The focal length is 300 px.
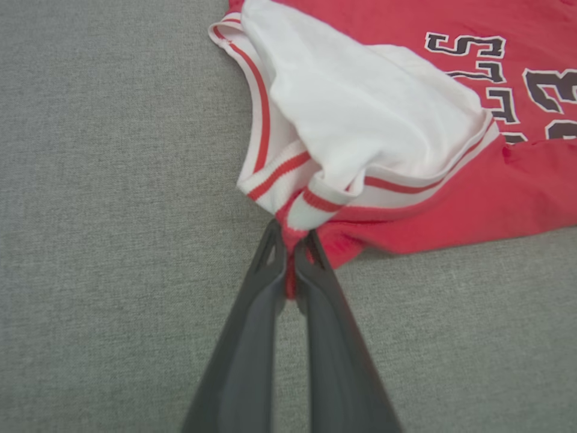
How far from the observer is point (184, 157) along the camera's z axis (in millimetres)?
156

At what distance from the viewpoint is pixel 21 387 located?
11.8 cm

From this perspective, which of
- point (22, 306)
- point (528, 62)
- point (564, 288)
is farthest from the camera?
point (528, 62)

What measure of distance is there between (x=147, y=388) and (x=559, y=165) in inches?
10.23

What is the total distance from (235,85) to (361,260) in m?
0.125

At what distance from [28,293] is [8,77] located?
0.434ft

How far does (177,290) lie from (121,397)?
49mm

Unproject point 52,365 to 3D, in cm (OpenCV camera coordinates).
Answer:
(-10.2, 6.5, 12.2)

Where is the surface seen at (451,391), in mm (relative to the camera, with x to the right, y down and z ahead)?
(78, 84, 141)

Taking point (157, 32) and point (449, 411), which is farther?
point (157, 32)

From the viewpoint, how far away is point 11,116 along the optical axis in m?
0.153

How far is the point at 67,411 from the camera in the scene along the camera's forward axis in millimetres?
119

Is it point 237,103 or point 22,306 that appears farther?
point 237,103

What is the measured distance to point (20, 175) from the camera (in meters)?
0.143

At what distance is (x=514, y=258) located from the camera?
16.6 centimetres

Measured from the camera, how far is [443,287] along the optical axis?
154 millimetres

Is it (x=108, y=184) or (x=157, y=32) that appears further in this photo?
(x=157, y=32)

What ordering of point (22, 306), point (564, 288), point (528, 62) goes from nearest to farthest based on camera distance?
point (22, 306) < point (564, 288) < point (528, 62)

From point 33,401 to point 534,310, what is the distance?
0.245m

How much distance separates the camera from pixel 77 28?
17.7 centimetres

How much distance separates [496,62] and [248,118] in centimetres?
18.3

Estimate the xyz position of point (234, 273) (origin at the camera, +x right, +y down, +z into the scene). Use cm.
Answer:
(-2.6, 2.7, 14.2)

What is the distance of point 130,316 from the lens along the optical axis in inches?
5.17
